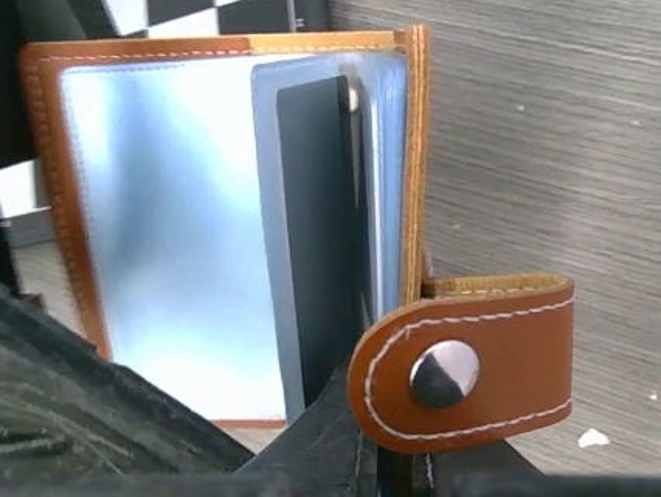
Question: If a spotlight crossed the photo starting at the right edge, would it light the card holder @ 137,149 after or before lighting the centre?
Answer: after

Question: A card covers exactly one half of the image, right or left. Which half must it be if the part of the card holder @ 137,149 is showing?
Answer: right

